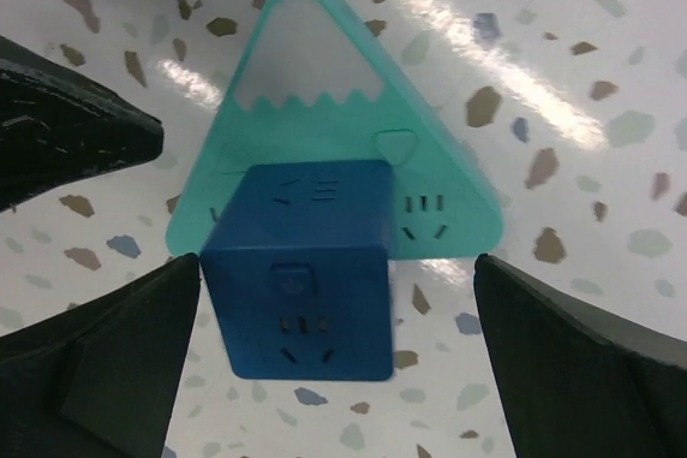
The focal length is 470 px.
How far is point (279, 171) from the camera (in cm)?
18.4
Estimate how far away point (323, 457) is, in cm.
28.9
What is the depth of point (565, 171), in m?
0.220
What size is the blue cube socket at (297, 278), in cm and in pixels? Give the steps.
Real span ~ 8.0 cm
Endpoints: (297, 164), (297, 379)
Apparent span = 379 - 164 = 215 px
